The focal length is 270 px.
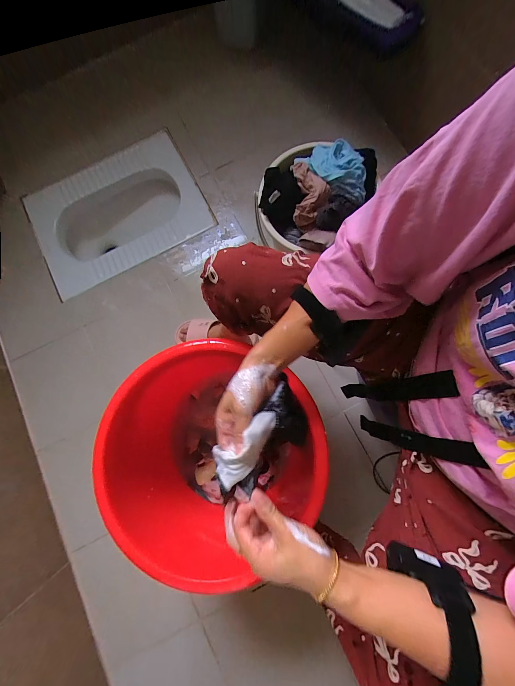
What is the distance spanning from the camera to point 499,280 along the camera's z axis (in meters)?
0.21

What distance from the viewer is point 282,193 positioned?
1.952ft

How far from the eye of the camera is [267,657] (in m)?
0.73

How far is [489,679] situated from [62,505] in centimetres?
93.2

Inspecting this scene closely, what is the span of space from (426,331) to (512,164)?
9.15 inches

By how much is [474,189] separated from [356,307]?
0.16 metres

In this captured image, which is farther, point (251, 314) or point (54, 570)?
point (54, 570)

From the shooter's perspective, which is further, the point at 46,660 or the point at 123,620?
the point at 123,620

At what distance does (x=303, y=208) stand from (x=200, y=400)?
0.50 m

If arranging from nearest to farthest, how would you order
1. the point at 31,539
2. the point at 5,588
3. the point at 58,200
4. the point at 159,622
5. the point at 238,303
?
the point at 238,303 → the point at 5,588 → the point at 31,539 → the point at 159,622 → the point at 58,200

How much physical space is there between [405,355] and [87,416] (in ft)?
2.85

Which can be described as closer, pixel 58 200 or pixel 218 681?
pixel 218 681

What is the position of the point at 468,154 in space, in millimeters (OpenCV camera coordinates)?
(142, -127, 183)

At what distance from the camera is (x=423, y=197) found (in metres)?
0.22

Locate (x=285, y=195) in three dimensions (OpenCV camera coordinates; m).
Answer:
(0.062, -0.324, 0.597)

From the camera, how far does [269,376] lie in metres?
0.35

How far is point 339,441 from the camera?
77.0cm

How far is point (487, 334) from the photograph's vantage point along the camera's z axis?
0.22 m

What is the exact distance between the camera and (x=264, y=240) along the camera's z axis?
29.25 inches

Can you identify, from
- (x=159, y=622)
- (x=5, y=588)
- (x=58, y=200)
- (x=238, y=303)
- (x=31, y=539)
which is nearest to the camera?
(x=238, y=303)

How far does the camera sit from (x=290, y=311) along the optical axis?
35.4 cm

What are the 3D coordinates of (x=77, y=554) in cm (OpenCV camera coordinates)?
(-48.9, 57.5, 73.9)

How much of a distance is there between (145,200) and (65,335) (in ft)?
1.75
